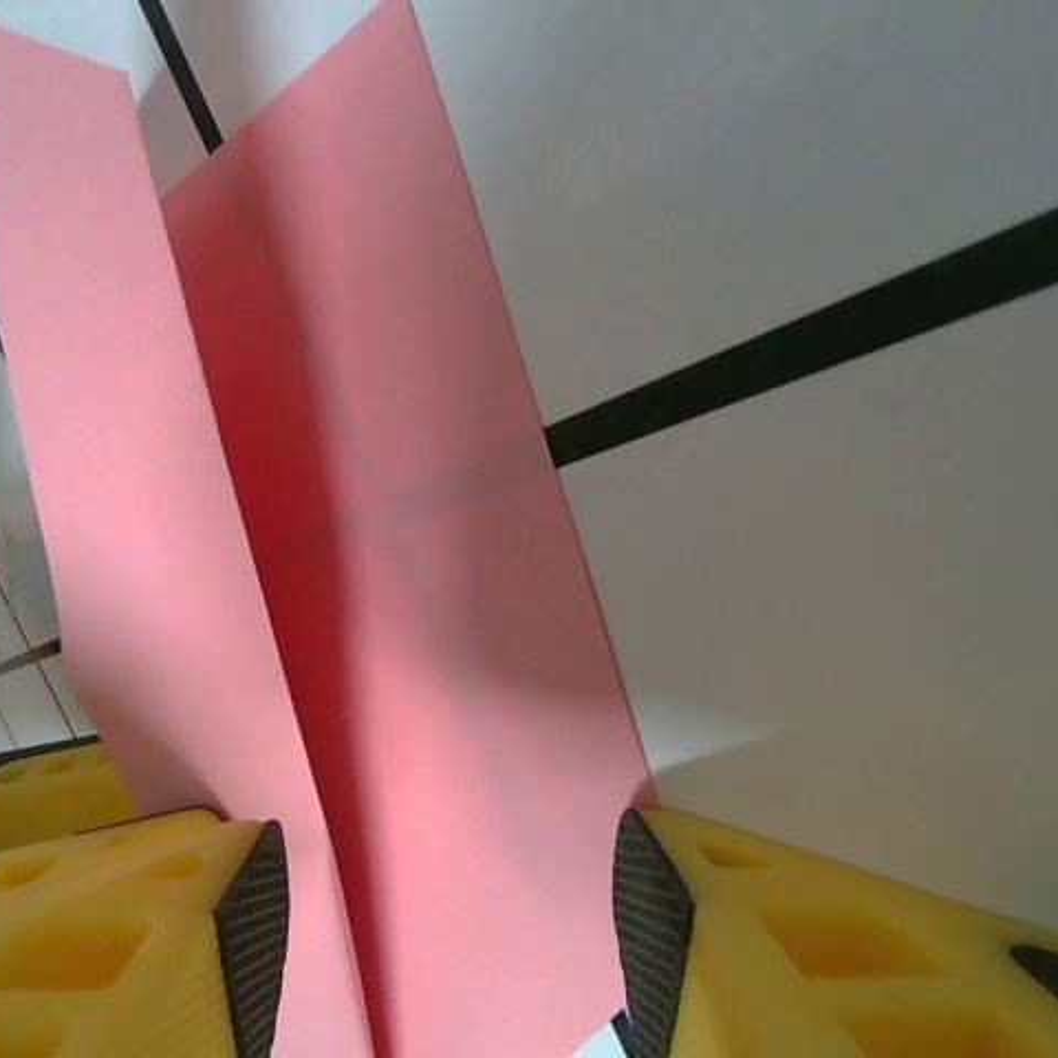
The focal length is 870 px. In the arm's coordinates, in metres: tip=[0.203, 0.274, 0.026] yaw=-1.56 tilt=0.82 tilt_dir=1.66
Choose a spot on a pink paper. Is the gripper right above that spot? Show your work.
Pink paper: pixel (428, 596)
Going straight down, the gripper lands at: (534, 793)
Offset right in the image ≈ -0.018 m
Offset up in the image ≈ 0.019 m
Image right, in the arm's axes = (cos(yaw), sin(yaw)) = (cos(-1.56), sin(-1.56)) = (0.011, -1.000)
Image up, in the arm's axes = (-sin(yaw), cos(yaw)) = (1.000, 0.011)
Move = offset right × image right + offset up × image up = -0.018 × (0.011, -1.000) + 0.019 × (1.000, 0.011) = (0.019, 0.018) m
Target = tip + move = (0.203, 0.274) + (0.019, 0.018) = (0.222, 0.292) m
Distance to move = √(0.019² + 0.018²) = 0.026 m
Lined up (within 0.02 m)? 0.026 ≥ 0.02, so no
